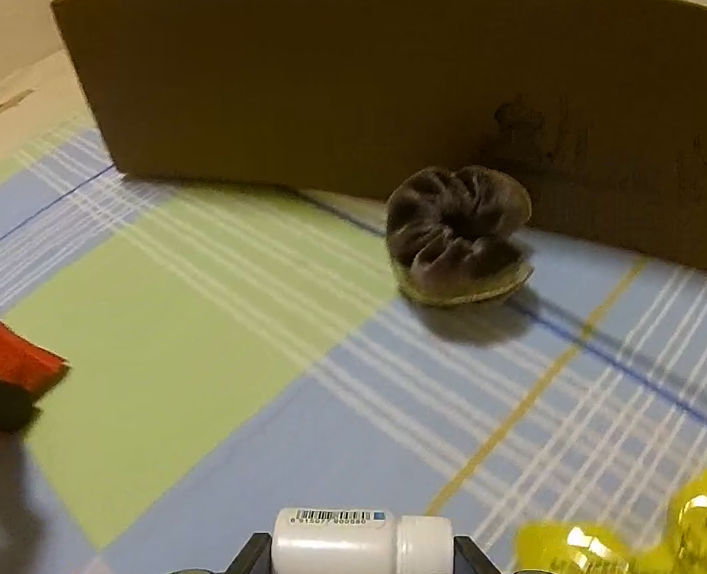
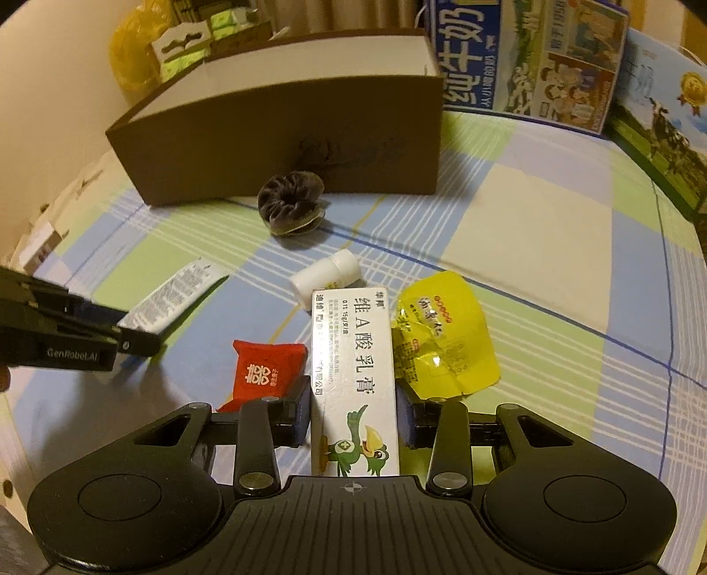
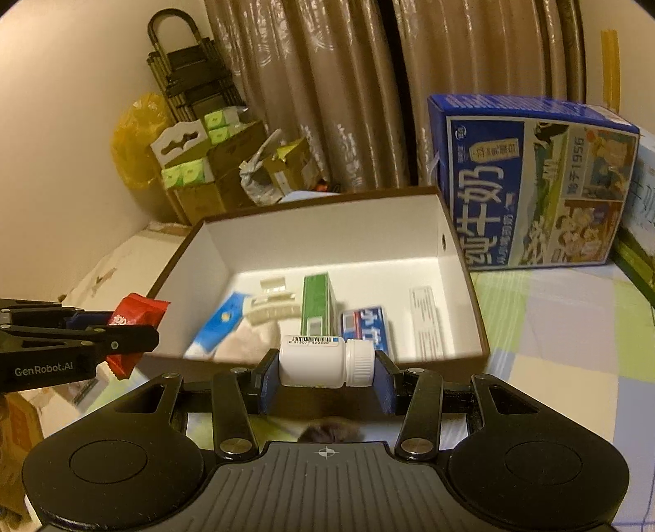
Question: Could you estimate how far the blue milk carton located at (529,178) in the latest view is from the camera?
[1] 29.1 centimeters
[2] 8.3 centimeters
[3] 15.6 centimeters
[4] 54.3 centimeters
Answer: [1] 29.1 centimeters

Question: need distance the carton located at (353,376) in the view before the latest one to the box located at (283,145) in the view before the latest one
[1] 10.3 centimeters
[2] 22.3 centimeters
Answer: [2] 22.3 centimeters

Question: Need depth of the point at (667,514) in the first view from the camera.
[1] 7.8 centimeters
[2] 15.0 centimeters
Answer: [2] 15.0 centimeters

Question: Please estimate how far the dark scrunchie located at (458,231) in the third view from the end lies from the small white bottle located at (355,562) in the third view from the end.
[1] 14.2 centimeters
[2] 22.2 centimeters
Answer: [1] 14.2 centimeters

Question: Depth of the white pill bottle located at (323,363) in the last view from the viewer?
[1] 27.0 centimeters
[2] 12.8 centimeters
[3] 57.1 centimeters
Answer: [2] 12.8 centimeters

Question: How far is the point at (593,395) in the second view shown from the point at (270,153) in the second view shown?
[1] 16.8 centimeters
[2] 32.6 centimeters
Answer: [2] 32.6 centimeters

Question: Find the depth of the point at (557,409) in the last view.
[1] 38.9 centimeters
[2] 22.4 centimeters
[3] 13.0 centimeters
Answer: [2] 22.4 centimeters

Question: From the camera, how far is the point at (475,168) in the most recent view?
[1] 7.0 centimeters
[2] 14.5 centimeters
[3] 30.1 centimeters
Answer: [3] 30.1 centimeters

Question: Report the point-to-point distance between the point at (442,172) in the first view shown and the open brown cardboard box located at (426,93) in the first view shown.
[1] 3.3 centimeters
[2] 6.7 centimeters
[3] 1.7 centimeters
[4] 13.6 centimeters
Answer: [1] 3.3 centimeters

